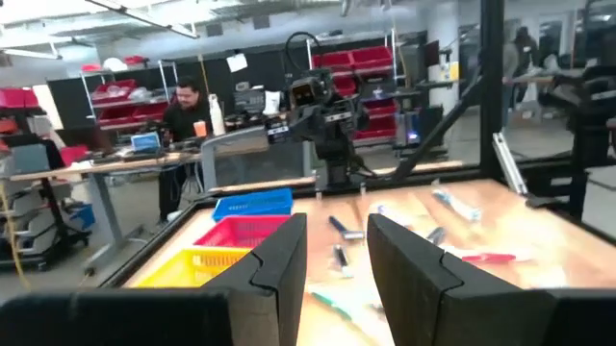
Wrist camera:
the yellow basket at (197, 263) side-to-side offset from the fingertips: Left 17.6 centimeters
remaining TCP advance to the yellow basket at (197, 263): 28.5 centimeters
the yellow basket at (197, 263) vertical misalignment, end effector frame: Down 22.0 centimeters
